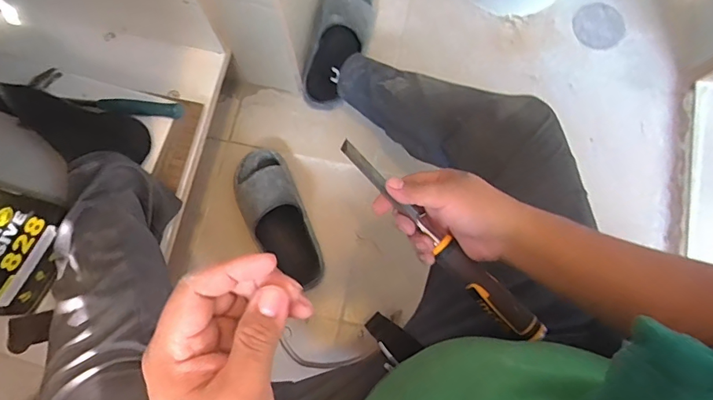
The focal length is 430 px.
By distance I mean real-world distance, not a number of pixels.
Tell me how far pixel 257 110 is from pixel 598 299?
2.396ft

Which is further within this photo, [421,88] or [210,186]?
[210,186]

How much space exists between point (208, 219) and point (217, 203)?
3.6 cm

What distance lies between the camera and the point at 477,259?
1.379 ft

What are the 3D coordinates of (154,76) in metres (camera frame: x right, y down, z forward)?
(-0.383, -0.235, 0.819)

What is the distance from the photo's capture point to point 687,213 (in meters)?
0.82

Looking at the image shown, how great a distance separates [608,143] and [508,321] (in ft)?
2.09

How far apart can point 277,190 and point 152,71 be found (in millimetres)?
330

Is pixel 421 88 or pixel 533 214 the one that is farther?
pixel 421 88

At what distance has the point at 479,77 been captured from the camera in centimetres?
91.8

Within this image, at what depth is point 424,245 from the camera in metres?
0.42

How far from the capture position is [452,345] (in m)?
0.40

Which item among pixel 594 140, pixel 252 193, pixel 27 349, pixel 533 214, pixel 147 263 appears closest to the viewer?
pixel 533 214

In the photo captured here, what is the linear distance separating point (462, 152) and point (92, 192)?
1.700ft

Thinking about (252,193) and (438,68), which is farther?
(438,68)

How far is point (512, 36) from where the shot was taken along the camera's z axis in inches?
36.84

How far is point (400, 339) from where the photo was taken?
1.592ft

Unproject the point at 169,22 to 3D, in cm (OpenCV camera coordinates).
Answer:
(-31.5, -29.9, 72.8)

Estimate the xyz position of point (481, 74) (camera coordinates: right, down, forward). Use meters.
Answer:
(0.265, -0.267, 0.917)

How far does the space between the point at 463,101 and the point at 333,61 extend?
0.31m

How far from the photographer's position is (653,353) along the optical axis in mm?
237

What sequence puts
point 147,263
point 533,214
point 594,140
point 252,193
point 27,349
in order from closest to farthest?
point 533,214 < point 147,263 < point 27,349 < point 252,193 < point 594,140

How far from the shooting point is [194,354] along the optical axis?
0.23 m
